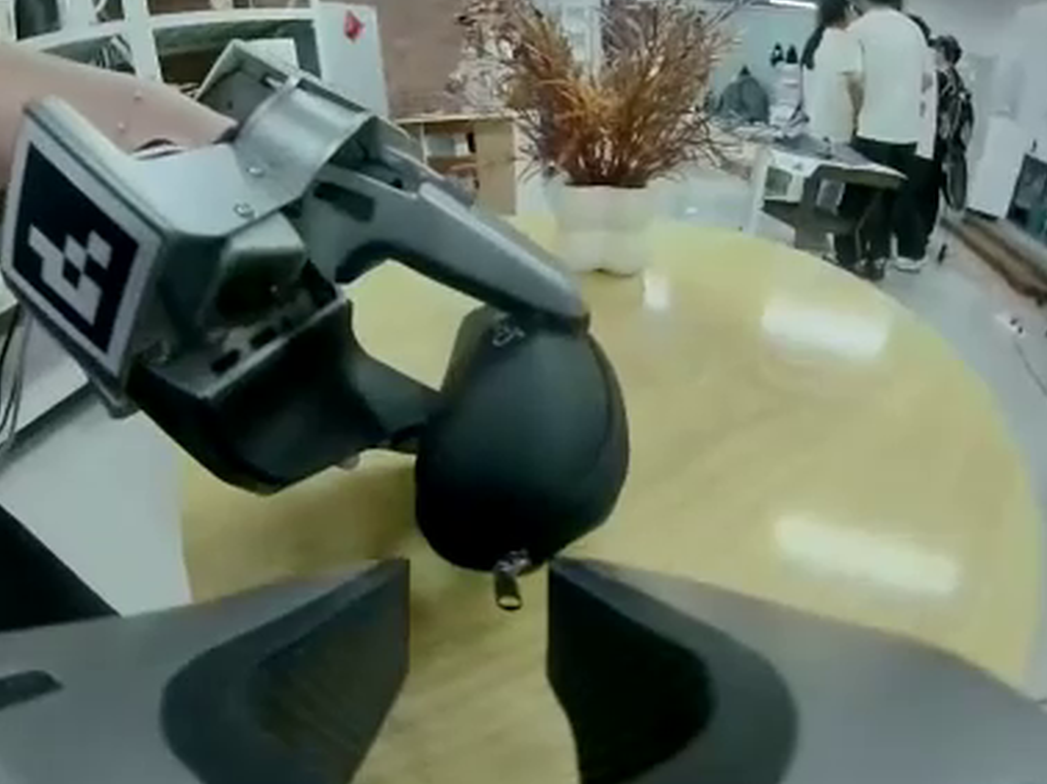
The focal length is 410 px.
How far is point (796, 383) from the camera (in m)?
0.226
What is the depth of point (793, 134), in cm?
157.8
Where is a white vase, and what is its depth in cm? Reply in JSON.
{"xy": [602, 225], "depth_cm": 34.1}
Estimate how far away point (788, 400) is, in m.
0.215
